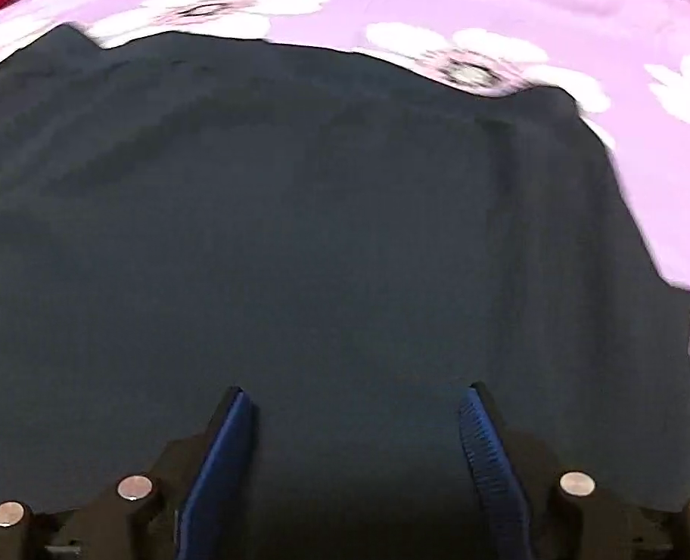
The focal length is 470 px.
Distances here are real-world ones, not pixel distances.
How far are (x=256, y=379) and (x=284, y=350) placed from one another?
1.2cm

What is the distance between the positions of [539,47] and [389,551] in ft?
1.501

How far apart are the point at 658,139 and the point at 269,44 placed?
30.3cm

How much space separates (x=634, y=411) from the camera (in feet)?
0.369

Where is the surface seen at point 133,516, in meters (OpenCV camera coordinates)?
(-0.035, 0.039, 0.064)

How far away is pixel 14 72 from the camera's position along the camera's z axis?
0.278 metres

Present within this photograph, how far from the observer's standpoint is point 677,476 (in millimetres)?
98

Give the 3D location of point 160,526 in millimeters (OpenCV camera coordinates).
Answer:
(-32, 42, 67)

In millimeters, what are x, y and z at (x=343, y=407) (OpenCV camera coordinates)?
(-1, 35, 123)

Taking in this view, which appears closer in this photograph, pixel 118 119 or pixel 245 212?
pixel 245 212

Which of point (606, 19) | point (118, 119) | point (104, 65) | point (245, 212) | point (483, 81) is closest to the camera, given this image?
point (245, 212)

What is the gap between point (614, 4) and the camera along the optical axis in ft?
1.509

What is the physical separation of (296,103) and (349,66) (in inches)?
2.75

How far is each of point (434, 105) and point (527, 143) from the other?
0.074 meters

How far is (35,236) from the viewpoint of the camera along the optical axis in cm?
15.9

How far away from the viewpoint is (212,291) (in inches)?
5.78

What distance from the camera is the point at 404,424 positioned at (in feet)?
0.392

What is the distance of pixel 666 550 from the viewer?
5.5 cm

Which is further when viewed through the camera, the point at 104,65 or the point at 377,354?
the point at 104,65

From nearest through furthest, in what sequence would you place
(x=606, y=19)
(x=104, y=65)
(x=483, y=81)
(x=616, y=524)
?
(x=616, y=524) → (x=104, y=65) → (x=483, y=81) → (x=606, y=19)

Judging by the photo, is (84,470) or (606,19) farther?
(606,19)

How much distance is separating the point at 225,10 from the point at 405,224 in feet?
1.301

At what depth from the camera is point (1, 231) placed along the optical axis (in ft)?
0.524
